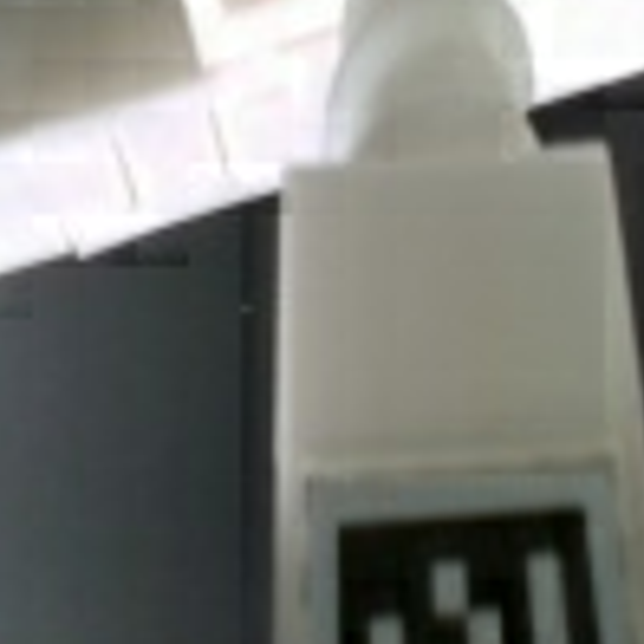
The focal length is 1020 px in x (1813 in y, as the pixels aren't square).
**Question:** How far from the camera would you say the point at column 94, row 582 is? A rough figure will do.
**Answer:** 33 centimetres

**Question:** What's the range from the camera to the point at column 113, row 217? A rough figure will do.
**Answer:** 22 centimetres

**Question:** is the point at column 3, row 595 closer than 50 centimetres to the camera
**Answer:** Yes

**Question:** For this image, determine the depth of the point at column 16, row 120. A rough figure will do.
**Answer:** 21 centimetres

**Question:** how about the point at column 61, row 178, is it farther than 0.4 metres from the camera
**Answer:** No

